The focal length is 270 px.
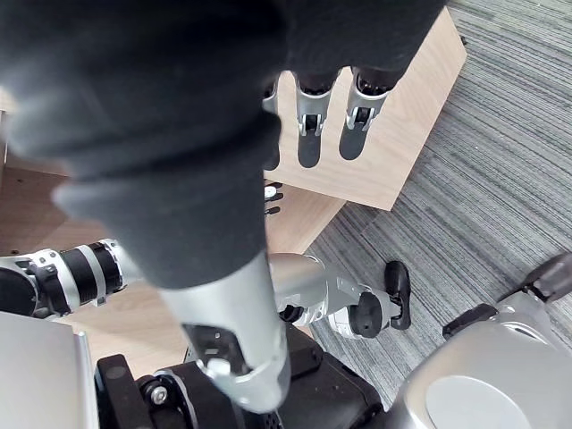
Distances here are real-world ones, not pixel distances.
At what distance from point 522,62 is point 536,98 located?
0.322 ft

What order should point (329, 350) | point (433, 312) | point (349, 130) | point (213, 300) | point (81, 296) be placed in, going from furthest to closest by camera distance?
1. point (329, 350)
2. point (433, 312)
3. point (81, 296)
4. point (349, 130)
5. point (213, 300)

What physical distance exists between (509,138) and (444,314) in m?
0.457

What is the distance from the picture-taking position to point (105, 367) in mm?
139

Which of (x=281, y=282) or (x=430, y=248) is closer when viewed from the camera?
(x=281, y=282)

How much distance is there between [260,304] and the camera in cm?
8.7

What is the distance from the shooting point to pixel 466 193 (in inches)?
27.02

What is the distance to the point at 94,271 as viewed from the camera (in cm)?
29.6

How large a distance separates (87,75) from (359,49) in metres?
0.053

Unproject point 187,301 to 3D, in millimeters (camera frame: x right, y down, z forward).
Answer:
(-26, 21, 75)

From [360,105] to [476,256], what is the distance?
2.311 ft

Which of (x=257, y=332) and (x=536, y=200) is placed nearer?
(x=257, y=332)

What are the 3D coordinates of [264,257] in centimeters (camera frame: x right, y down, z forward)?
(-0.4, 1.0, 8.1)

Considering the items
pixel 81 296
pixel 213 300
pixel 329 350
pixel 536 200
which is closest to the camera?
pixel 213 300

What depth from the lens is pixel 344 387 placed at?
155mm

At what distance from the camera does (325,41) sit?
0.182 feet

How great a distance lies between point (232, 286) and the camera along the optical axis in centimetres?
7.7

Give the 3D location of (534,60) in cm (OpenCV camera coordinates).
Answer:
(57.9, -37.4, 59.7)

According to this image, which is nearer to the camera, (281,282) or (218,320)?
(218,320)

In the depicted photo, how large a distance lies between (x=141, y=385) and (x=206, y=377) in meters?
0.036

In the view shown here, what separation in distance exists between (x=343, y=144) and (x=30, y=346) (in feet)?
0.646

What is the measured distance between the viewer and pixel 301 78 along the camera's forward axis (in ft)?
0.379

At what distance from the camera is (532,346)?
0.207 meters
